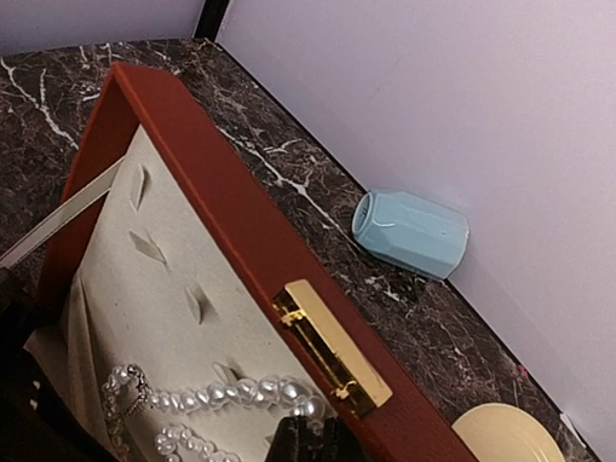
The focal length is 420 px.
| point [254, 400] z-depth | 11.8 cm. |
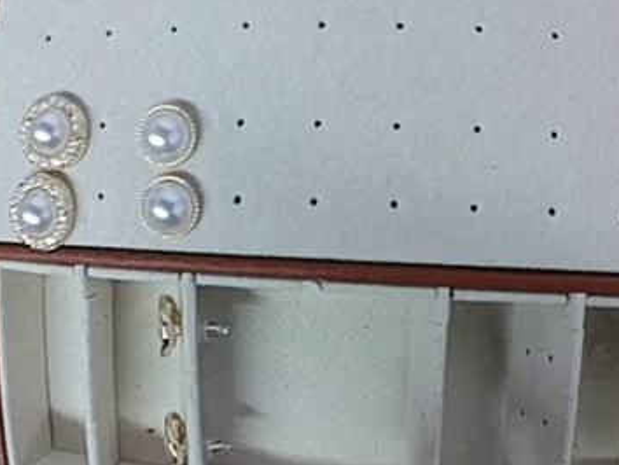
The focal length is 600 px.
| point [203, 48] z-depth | 11.0 cm. |
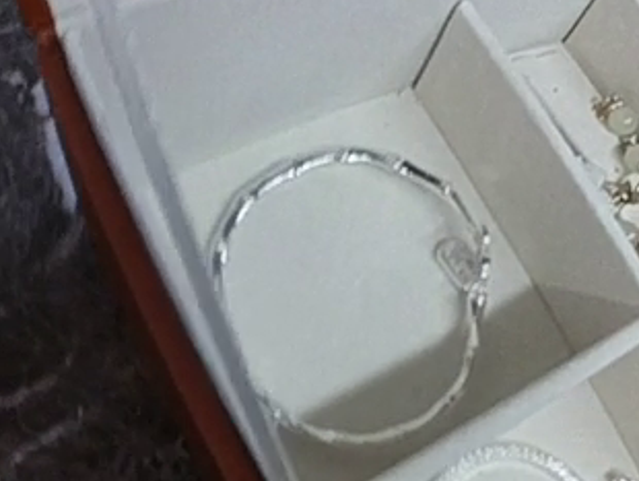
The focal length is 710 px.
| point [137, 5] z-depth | 11.0 cm. |
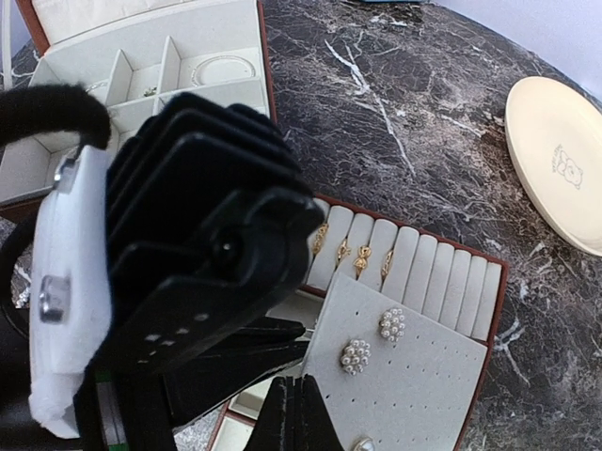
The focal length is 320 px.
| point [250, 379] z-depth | 10.8 cm. |
